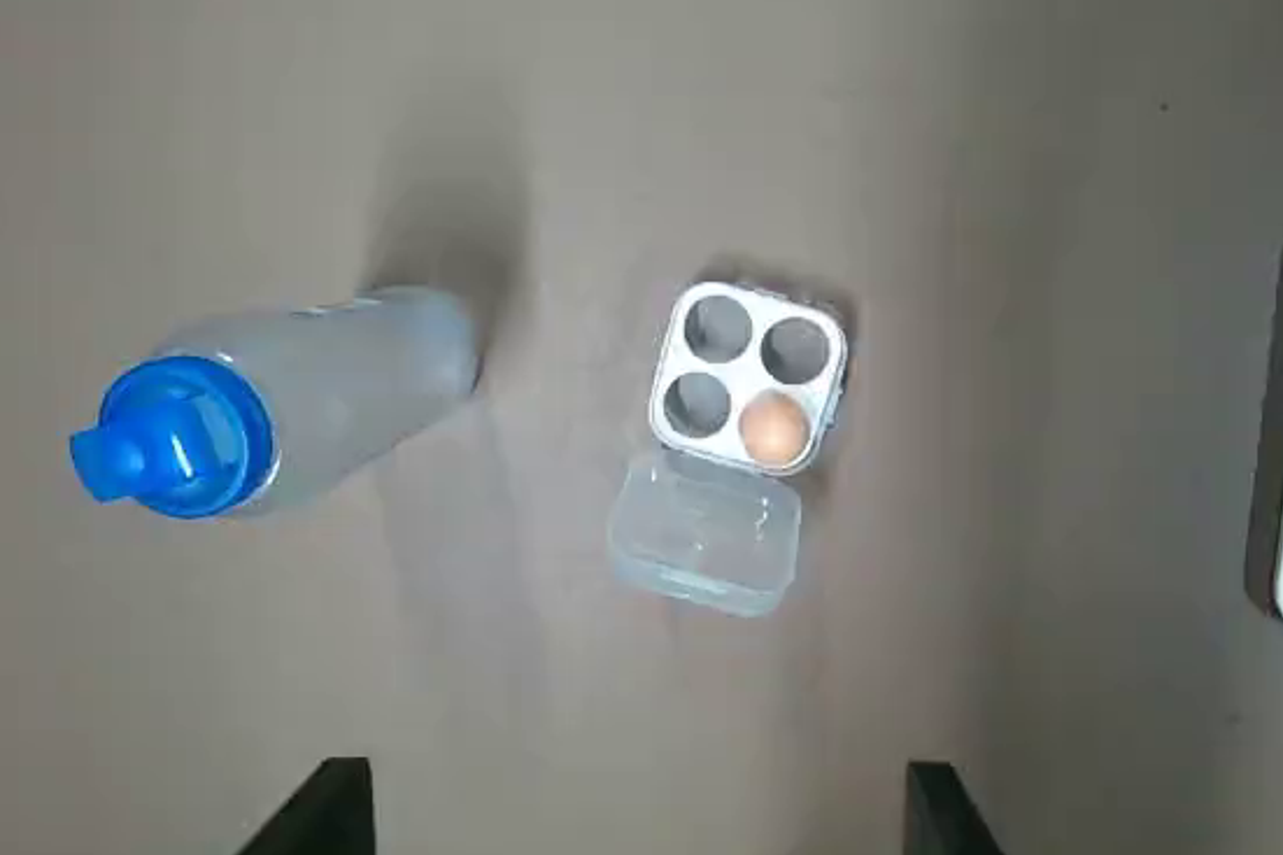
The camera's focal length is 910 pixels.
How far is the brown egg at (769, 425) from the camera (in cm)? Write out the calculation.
Actual size ≈ 4.2 cm
Opposite edges: (748, 404), (799, 455)
Size in pixels = √((799 − 748)² + (455 − 404)²) = 72 px
Depth = focal length × actual size ÷ size in pixels = 910 × 4.2 ÷ 72 = 53.1 cm
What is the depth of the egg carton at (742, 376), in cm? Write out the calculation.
Actual size ≈ 10.6 cm
Opposite edges: (662, 353), (837, 403)
Size in pixels = √((837 − 662)² + (403 − 353)²) = 182 px
Depth = focal length × actual size ÷ size in pixels = 910 × 10.6 ÷ 182 = 53.0 cm
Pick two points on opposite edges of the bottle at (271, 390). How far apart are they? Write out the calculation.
Actual size ≈ 8.5 cm
Opposite edges: (258, 313), (291, 501)
Size in pixels = √((291 − 258)² + (501 − 313)²) = 191 px
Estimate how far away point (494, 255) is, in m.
0.55
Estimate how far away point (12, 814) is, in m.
0.69
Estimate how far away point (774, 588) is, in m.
0.47
